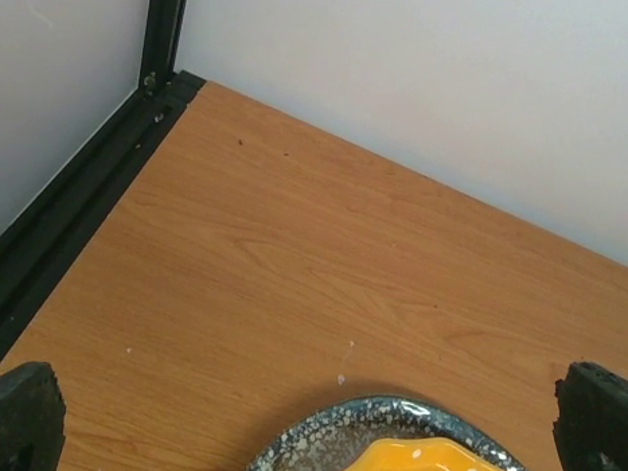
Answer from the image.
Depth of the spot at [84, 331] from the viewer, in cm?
About 36.5cm.
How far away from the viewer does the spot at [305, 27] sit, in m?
About 0.533m.
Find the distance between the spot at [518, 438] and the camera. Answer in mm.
About 441mm.
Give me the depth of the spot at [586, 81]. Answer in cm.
About 50.8cm.
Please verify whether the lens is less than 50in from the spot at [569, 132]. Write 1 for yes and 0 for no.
1
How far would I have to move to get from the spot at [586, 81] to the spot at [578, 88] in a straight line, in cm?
About 0.9cm.
